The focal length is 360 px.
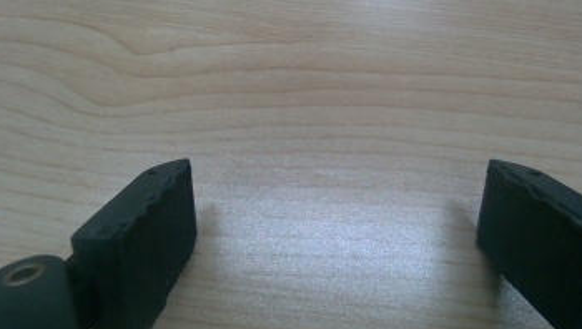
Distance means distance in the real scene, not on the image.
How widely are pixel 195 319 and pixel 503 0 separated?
0.543 feet

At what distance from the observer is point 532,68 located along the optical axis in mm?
129

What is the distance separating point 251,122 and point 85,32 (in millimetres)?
81

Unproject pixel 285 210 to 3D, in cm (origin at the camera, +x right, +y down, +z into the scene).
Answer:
(-0.2, 1.3, 10.7)

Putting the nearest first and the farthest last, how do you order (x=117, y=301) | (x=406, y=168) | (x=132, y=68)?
1. (x=117, y=301)
2. (x=406, y=168)
3. (x=132, y=68)

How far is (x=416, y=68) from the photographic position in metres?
0.130

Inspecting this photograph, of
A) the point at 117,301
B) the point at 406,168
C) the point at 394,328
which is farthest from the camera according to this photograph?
the point at 406,168

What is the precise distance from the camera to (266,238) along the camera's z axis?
0.339ft

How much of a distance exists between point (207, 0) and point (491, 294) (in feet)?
0.484

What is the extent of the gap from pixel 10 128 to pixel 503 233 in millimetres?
152

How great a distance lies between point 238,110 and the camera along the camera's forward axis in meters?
0.124

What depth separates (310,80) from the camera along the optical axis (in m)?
0.129

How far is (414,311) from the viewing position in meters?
0.093

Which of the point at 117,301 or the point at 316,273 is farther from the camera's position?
the point at 316,273

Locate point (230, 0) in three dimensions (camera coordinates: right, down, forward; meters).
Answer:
(-0.025, -0.068, 0.151)

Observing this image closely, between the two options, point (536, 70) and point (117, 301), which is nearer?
point (117, 301)

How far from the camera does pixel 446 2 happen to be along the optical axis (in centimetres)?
14.7

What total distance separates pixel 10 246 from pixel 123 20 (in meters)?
0.092

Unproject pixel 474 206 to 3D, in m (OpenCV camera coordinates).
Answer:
(0.055, 0.013, 0.105)

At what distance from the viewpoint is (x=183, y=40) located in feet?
0.461

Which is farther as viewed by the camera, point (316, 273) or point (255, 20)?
point (255, 20)

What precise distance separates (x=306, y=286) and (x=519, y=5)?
0.142 m

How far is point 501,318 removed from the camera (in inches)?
3.59
